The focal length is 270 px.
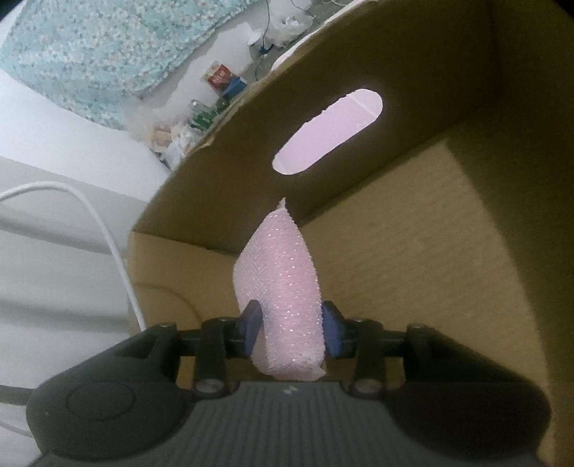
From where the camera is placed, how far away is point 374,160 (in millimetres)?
158

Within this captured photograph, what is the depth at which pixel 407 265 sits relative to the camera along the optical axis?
0.468 ft

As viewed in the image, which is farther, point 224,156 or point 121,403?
point 224,156

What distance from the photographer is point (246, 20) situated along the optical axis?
1007mm

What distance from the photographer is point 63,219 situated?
2.542ft

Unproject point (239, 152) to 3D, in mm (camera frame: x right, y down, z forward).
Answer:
(-28, -53, 139)

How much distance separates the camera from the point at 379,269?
0.153 m

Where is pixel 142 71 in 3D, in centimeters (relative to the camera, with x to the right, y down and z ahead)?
(-86.7, -103.8, 114.4)

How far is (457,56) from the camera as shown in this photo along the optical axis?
0.090m

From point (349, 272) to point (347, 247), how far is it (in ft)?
0.053

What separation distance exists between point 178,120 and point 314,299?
5.221 ft

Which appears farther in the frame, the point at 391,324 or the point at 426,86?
the point at 391,324

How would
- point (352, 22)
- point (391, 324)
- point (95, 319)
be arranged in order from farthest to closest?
point (95, 319), point (391, 324), point (352, 22)

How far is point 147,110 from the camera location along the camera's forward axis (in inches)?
49.32

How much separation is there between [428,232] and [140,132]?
1.496 m

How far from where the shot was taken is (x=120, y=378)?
0.056 m

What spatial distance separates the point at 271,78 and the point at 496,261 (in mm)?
142

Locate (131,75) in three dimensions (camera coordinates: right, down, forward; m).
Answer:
(-0.945, -1.027, 1.142)

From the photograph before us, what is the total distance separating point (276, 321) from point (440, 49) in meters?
0.167

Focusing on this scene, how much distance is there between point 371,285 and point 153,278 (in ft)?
0.493

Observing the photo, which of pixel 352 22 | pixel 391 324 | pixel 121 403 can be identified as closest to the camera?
pixel 121 403

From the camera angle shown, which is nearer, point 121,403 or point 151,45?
point 121,403

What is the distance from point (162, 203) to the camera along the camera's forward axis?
16.2cm
